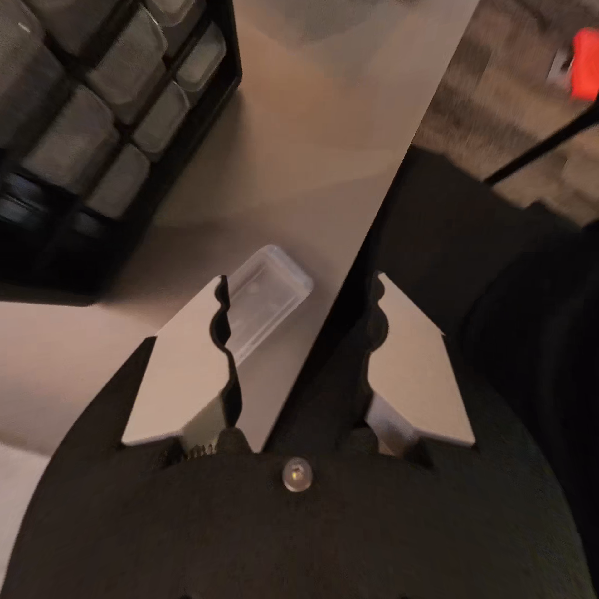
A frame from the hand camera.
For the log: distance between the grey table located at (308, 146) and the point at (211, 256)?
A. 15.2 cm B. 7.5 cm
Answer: A. 15.2 cm
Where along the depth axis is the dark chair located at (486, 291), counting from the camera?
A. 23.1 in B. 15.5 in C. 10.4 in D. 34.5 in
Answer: C. 10.4 in
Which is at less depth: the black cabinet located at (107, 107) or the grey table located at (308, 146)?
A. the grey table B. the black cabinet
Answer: B. the black cabinet
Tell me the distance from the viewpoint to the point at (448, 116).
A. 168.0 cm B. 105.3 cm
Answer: B. 105.3 cm
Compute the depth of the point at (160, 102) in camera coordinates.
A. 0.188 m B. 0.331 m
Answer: A. 0.188 m
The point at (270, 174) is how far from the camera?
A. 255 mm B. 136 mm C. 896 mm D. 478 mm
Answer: A. 255 mm
